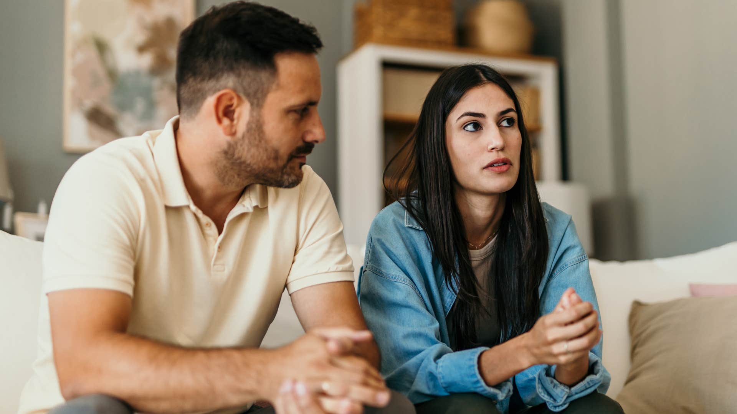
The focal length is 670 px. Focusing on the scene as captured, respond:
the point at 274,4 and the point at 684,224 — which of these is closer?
the point at 684,224

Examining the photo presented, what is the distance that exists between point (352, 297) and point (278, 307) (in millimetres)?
321

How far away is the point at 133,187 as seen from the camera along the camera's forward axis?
1.13m

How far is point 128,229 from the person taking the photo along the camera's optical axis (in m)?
1.09

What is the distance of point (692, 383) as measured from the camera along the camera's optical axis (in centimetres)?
157

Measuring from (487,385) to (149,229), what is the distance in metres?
0.65

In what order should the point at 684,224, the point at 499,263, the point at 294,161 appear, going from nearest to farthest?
the point at 294,161
the point at 499,263
the point at 684,224

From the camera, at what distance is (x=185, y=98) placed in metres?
1.23

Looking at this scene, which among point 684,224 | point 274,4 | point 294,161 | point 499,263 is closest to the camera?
point 294,161

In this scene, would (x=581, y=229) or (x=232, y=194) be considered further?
(x=581, y=229)

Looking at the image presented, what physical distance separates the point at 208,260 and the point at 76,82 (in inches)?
96.4

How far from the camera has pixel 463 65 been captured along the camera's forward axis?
1561mm

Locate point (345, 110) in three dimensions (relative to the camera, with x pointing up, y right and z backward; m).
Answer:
(0.51, -0.12, -3.56)

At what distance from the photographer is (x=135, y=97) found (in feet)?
11.0

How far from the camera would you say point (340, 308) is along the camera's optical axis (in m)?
1.25

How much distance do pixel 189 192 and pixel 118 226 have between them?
0.59 feet

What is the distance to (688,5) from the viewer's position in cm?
300

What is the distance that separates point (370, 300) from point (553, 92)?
259cm

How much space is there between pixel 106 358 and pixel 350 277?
487 mm

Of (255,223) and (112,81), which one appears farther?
(112,81)

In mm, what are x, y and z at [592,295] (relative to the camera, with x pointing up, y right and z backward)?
(-187, 473, -1421)

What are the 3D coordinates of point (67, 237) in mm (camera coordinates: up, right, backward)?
(-46, -464, -1039)

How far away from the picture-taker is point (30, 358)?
4.62 ft
